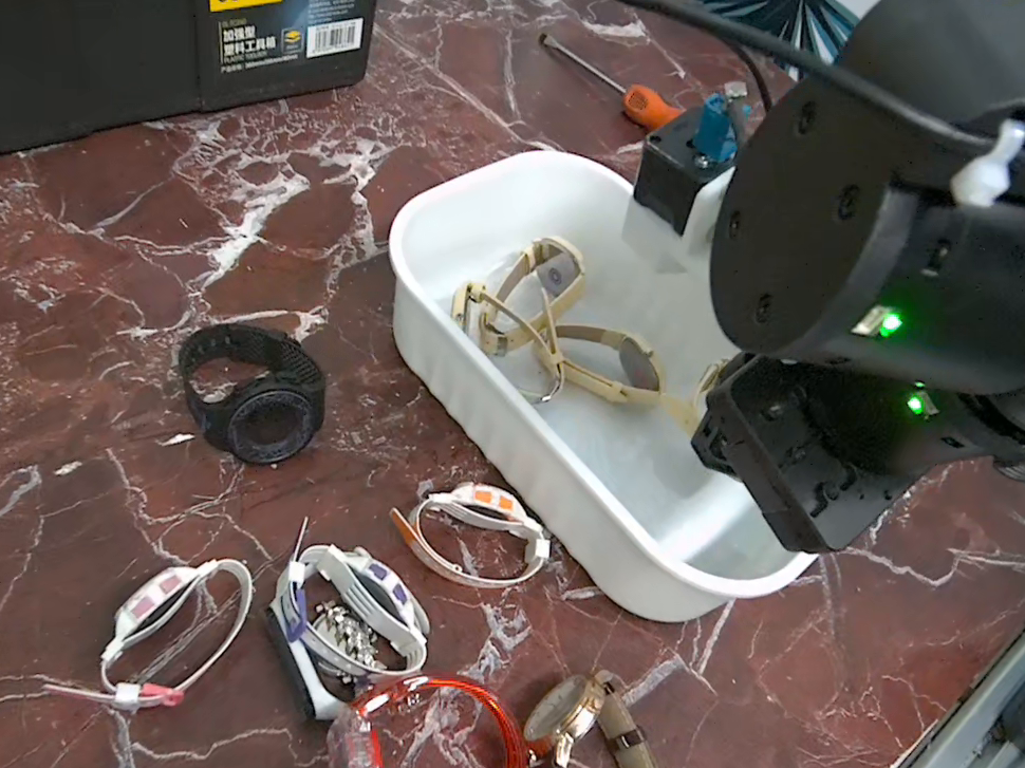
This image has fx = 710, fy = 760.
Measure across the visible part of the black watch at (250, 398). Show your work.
Real size ≈ 7.2 cm
Edge pixels: (250, 323), (250, 464)
Size in pixels = 464 - 323 = 141 px
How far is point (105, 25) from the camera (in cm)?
39.3
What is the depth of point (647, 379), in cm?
39.7
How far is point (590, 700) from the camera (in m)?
0.275
